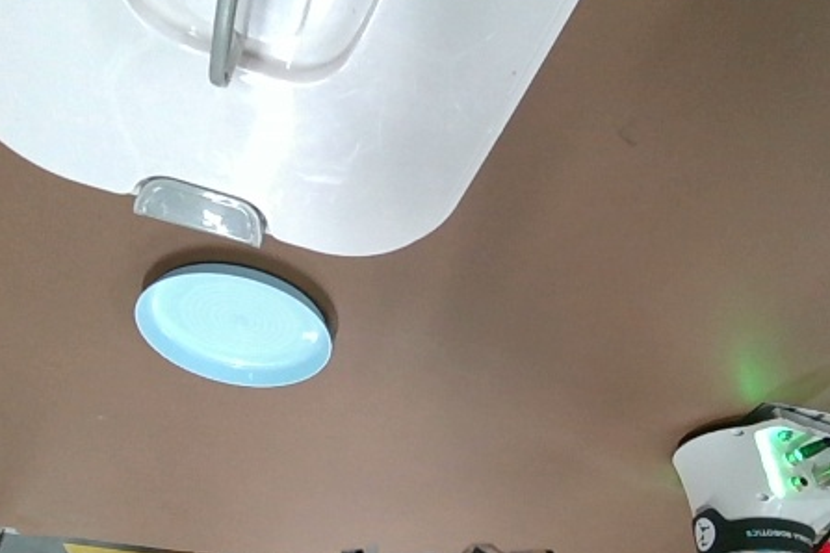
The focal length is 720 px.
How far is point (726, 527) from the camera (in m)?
0.800
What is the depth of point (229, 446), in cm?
94.6
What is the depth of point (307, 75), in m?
0.304
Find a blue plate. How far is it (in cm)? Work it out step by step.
Location: (234, 325)
Opposite edges: (136, 305), (331, 344)
Size in pixels = √((331 − 136)² + (344 − 305)²) = 199 px
Real size ≈ 18.6 cm
Depth = focal length × real size / size in pixels = 720 × 18.6 / 199 = 67.3 cm
